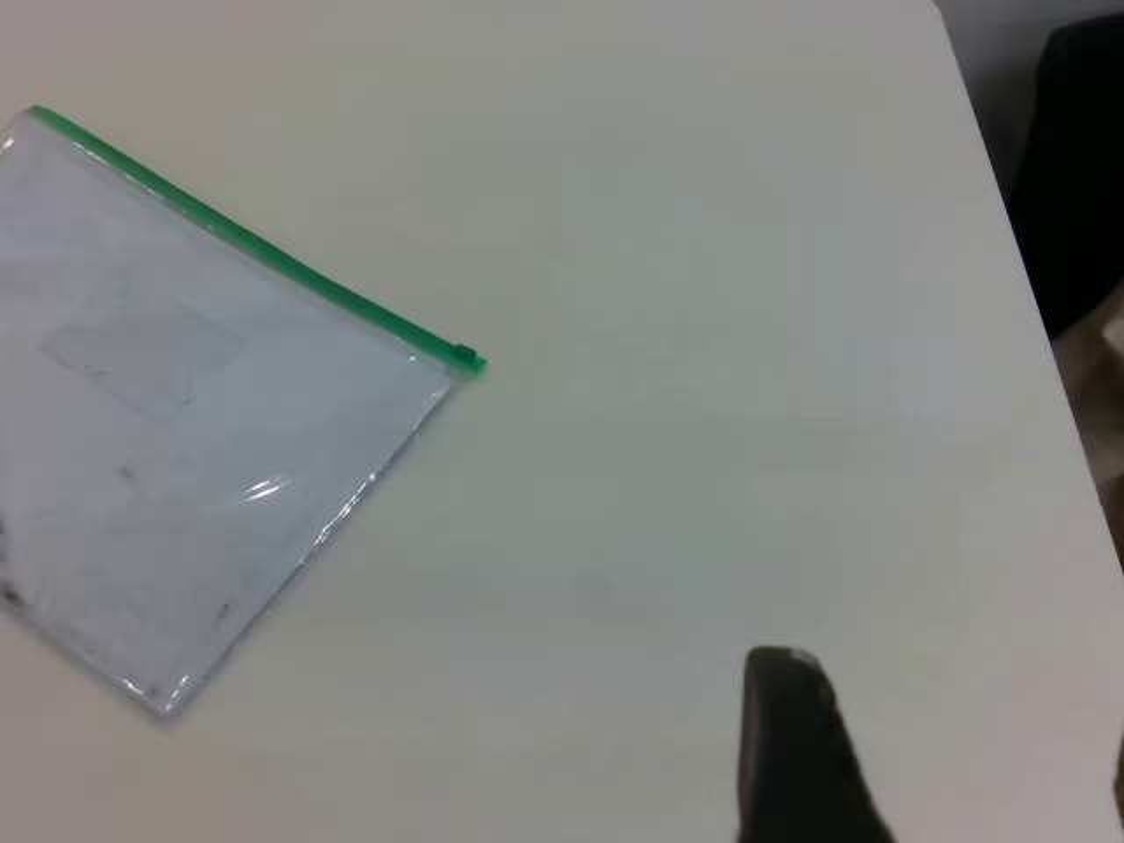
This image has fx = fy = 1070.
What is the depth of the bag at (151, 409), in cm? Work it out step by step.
Real size ≈ 23.4 cm
Opposite edges: (30, 625), (251, 234)
Size in the image = sqrt((251 - 30)^2 + (625 - 234)^2) = 449 px
Depth = focal length * real size / size in the image = 1070 * 23.4 / 449 = 55.8 cm
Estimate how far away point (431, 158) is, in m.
0.63
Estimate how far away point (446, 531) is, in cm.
51.5
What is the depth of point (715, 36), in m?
0.68
